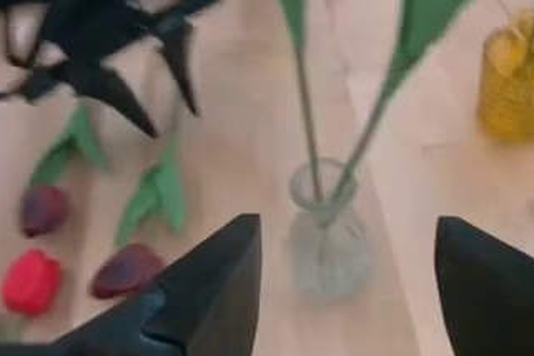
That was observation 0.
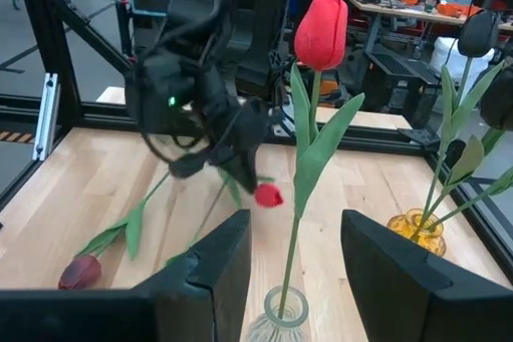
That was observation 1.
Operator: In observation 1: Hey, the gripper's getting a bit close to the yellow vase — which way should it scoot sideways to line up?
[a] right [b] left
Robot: a
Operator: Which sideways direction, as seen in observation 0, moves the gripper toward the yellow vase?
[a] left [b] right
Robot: b
